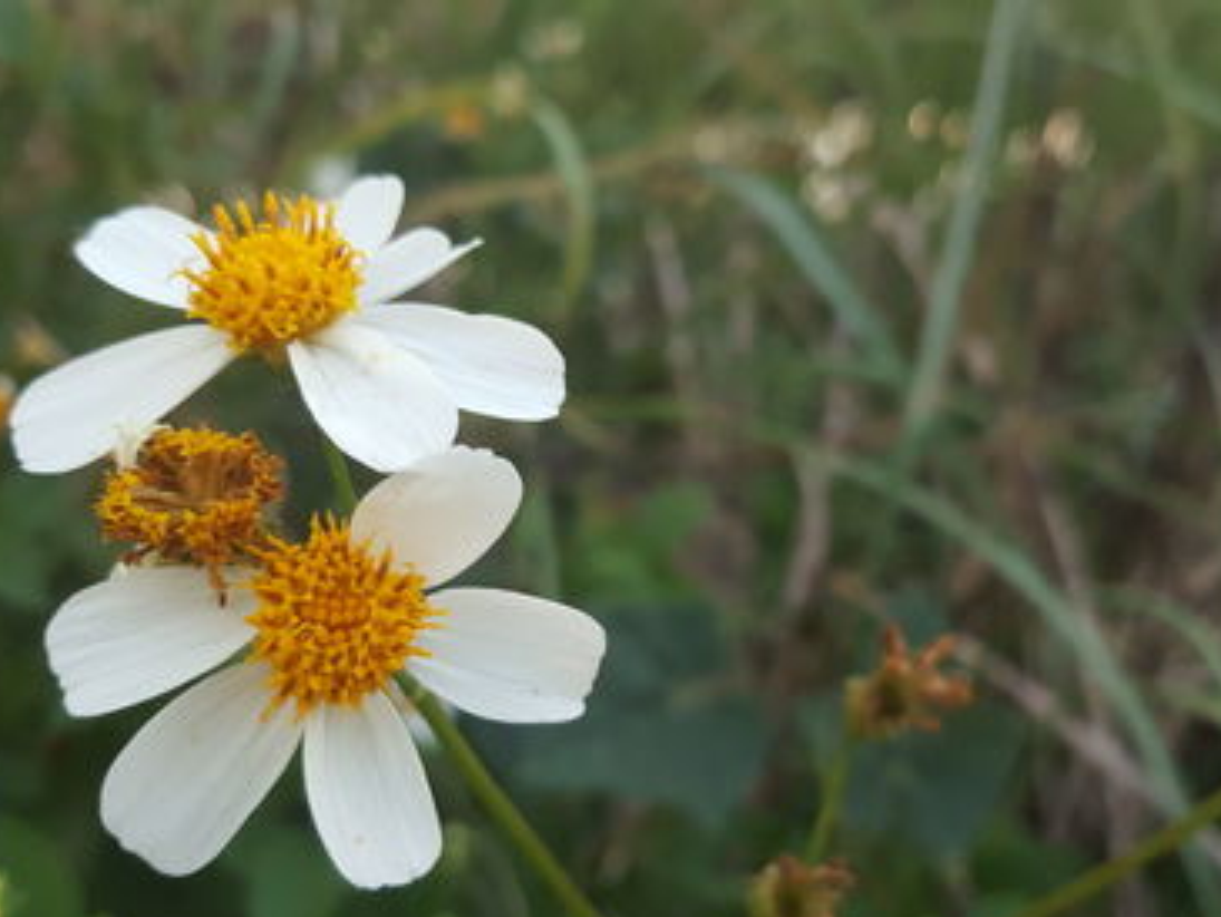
* **width of the white daisy flower near (322, 671) in scene:** 2.5 cm
* **depth at the white petal near (112, 396):** 12.5 cm
* **true length of the white petal near (112, 396):** 1.2 cm
* **camera-to-white daisy flower near (322, 671) distance:** 12.1 cm
